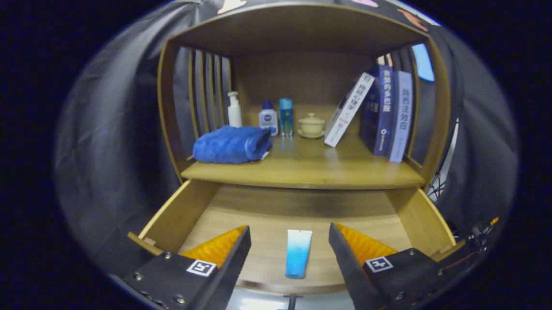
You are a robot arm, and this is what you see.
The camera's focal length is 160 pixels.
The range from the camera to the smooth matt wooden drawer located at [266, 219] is 33.5 cm.
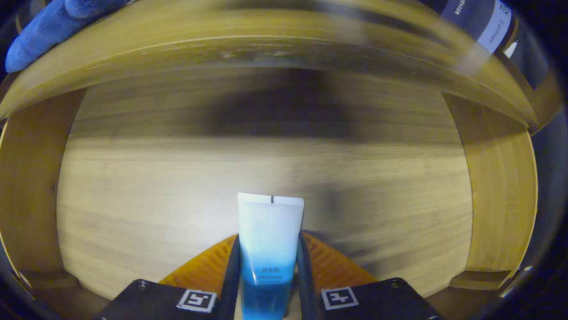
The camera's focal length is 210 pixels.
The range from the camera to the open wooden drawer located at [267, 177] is 17.7 cm.
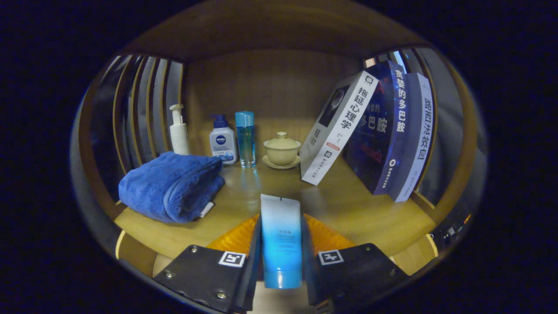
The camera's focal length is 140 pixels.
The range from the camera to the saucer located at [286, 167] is 30.4 cm.
